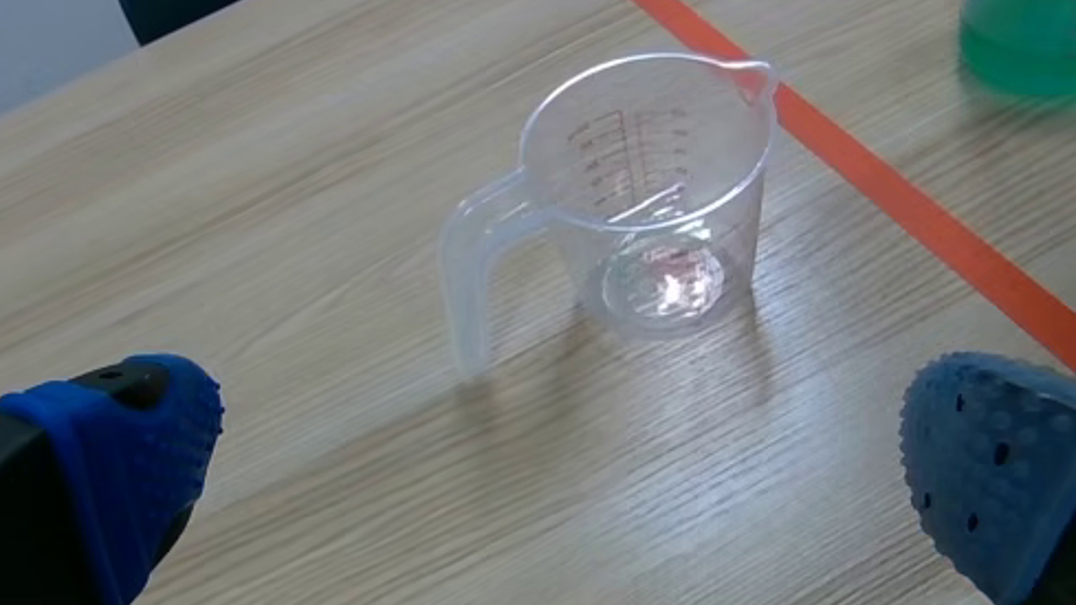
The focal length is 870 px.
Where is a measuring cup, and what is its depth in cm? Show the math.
Location: (641, 174)
Endpoints: (587, 72), (639, 335)
Apparent size = √((639 − 587)² + (335 − 72)²) = 268 px
Real size ≈ 10.7 cm
Distance from the camera = focal length × real size ÷ apparent size = 870 × 10.7 ÷ 268 = 34.7 cm
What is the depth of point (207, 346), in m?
0.422
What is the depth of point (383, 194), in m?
0.456
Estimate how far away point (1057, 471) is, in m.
0.085
